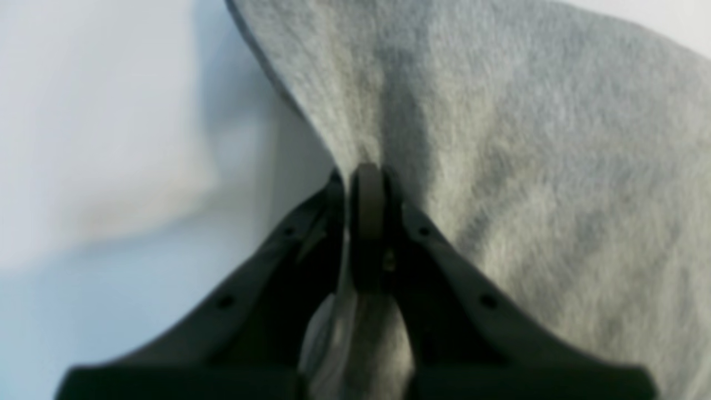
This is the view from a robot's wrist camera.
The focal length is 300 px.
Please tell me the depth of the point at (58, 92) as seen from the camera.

Approximately 13.2 cm.

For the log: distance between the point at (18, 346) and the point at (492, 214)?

Approximately 20.8 cm.

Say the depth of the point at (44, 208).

Approximately 12.9 cm.

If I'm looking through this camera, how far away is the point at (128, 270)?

Approximately 12.3 cm.

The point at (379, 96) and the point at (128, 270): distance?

Approximately 13.0 cm.

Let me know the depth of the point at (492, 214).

Approximately 14.1 cm.

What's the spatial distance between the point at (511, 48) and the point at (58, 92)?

Approximately 21.5 cm.

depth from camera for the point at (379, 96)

Approximately 14.0 cm.

